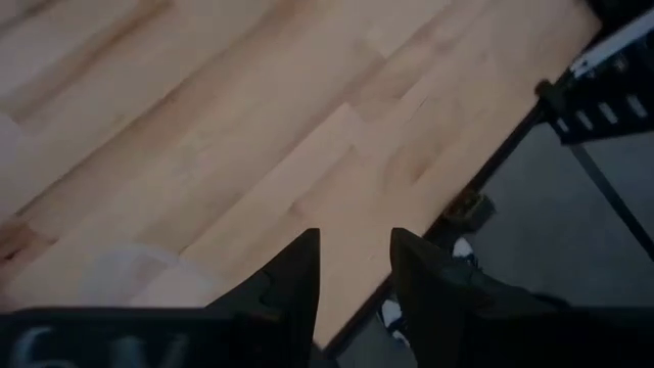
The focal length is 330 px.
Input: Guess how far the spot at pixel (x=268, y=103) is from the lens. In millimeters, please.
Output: 392 mm
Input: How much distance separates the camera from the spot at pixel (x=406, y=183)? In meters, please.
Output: 0.44 m
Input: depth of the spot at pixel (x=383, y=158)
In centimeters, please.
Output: 43 cm
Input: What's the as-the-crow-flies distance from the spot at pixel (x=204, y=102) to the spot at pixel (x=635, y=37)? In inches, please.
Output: 24 in
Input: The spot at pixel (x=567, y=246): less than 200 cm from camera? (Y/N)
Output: Y
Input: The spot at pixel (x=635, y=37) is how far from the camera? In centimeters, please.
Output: 48 cm
